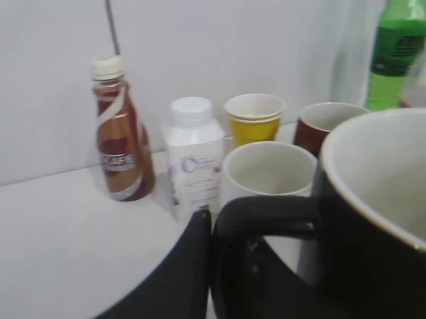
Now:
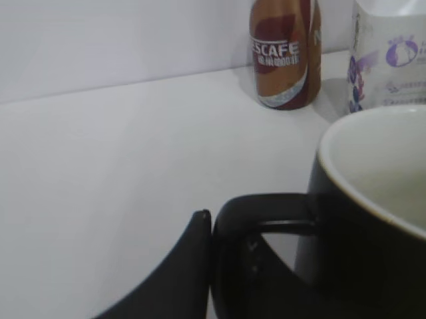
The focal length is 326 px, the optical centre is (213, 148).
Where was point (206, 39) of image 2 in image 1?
[62, 147]
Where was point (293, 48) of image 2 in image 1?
[130, 158]
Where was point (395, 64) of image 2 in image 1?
[187, 171]
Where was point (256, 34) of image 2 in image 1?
[101, 149]
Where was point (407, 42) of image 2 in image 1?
[190, 159]
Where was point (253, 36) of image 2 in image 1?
[99, 150]
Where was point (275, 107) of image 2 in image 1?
[122, 200]
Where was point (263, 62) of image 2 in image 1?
[109, 169]
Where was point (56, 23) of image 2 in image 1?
out of view
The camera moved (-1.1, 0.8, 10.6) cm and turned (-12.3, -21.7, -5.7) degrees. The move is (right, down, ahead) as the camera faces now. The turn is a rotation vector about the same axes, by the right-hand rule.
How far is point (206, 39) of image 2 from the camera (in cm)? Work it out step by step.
Match in image 1: (62, 147)
Lens distortion: small
Without the rotation = (62, 147) rotated by (12.3, 21.7, 5.7) degrees = (197, 70)
Parallax in y = 70 − 39 = 31 px
Pixels from centre = 70 − 148 = -78 px
Depth = (focal length × move down − pixels from centre × move ahead) / parallax = (326 × 0.8 − (-78) × 10.6) / 31 = (260.8 − (-826.8)) / 31 = 1087.6 / 31 = 35.1 cm
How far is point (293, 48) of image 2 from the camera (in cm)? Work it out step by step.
Match in image 1: (130, 158)
Lens distortion: small
Without the rotation = (130, 158) rotated by (12.3, 21.7, 5.7) degrees = (258, 85)
Parallax in y = 85 − 48 = 37 px
Pixels from centre = 85 − 148 = -63 px
Depth = (focal length × move down − pixels from centre × move ahead) / parallax = (326 × 0.8 − (-63) × 10.6) / 37 = (260.8 − (-667.8)) / 37 = 928.6 / 37 = 25.1 cm
